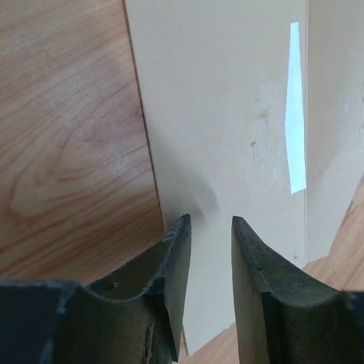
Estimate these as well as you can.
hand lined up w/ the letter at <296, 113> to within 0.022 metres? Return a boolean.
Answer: false
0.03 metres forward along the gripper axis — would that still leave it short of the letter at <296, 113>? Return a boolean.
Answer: true
